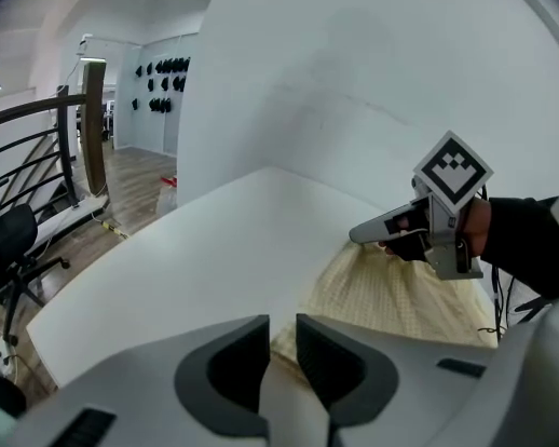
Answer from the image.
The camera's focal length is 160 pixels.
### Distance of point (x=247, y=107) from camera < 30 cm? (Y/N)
N

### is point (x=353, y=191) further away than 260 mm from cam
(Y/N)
Y

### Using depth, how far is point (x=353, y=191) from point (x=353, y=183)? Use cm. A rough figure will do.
3 cm

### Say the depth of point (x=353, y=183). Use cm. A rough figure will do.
51 cm

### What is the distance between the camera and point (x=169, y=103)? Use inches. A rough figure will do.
90 in

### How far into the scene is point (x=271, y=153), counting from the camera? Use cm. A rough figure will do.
54 cm

